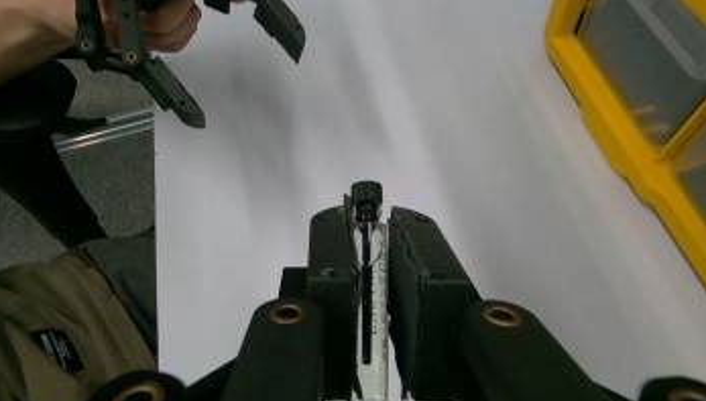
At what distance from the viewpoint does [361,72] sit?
15.07 inches

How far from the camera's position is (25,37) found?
322 millimetres

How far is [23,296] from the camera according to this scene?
38.4cm

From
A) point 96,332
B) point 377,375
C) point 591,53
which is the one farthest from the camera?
point 96,332

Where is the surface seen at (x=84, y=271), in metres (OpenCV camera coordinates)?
(-0.260, 0.069, 0.410)

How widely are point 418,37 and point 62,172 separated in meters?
0.403

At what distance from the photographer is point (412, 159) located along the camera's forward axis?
33.5cm

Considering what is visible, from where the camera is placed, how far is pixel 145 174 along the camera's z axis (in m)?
1.107

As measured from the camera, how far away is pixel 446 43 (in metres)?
0.390

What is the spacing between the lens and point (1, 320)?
342 mm

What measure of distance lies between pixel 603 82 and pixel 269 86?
0.257 meters

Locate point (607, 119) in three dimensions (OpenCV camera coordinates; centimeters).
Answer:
(17.0, -5.5, 30.8)

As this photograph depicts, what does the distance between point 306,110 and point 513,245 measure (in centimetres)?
19.2

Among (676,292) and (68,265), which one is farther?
(68,265)

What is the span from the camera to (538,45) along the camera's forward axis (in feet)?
1.241

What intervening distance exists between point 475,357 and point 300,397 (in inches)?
1.04

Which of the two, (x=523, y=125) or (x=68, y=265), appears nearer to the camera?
(x=523, y=125)
